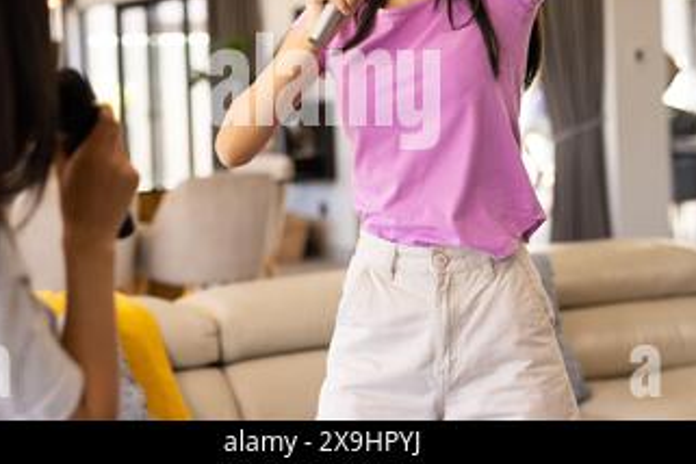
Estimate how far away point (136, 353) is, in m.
2.064
